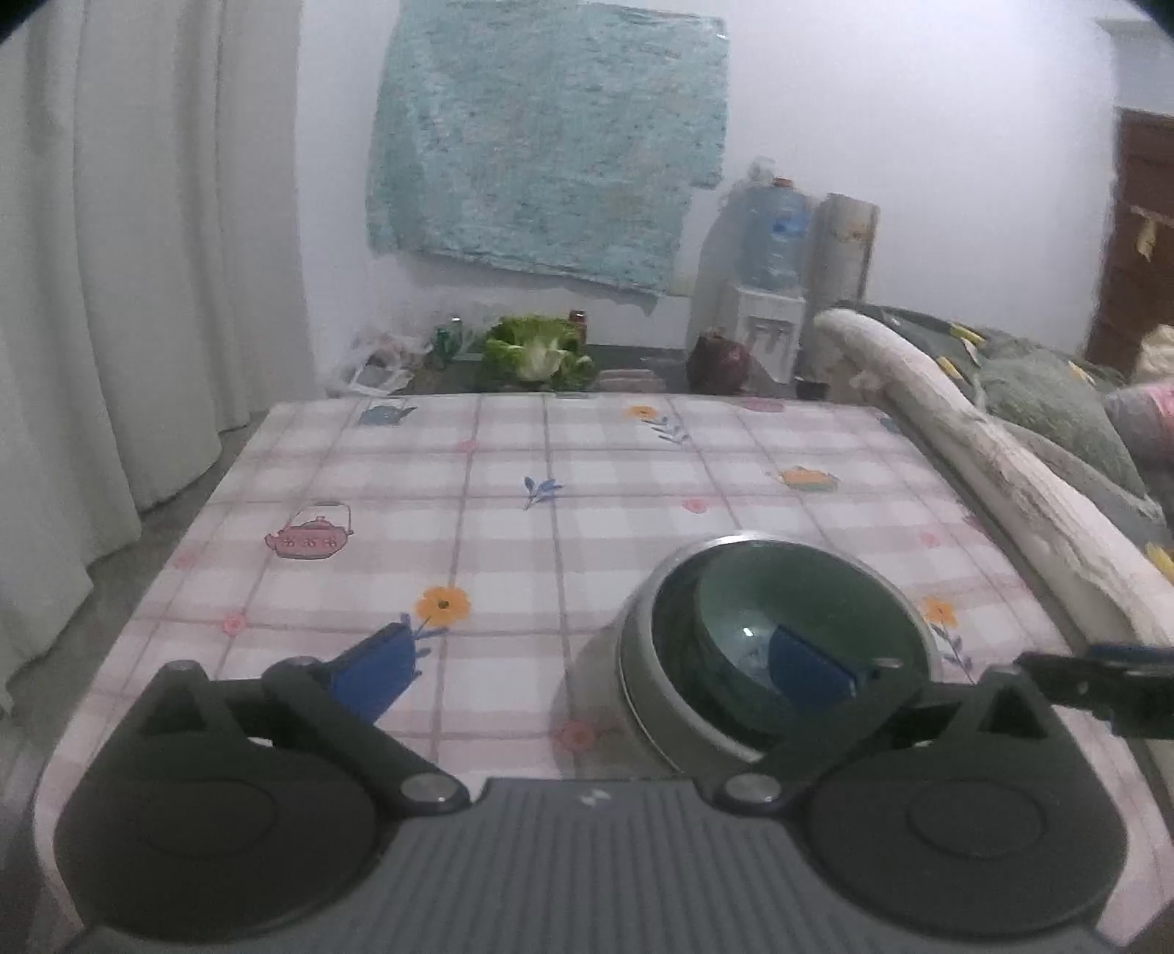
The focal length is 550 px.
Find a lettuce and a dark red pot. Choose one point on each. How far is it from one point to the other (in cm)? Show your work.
Lettuce: at (535, 357), depth ≈ 75.8 cm
Dark red pot: at (715, 363), depth ≈ 76.7 cm
Offset in the image plane ≈ 26.0 cm
Depth offset = 76.7 - 75.8 = 0.9 cm
Distance = √(offset in the image plane² + depth offset²) = √(26.0² + 0.9²) = 26.0 cm
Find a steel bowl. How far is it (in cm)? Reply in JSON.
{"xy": [638, 660], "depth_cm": 24.9}
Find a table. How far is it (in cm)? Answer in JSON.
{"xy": [514, 514], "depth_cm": 43.5}
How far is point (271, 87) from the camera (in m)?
1.078
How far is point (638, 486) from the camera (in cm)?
48.5
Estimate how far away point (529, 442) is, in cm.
53.7
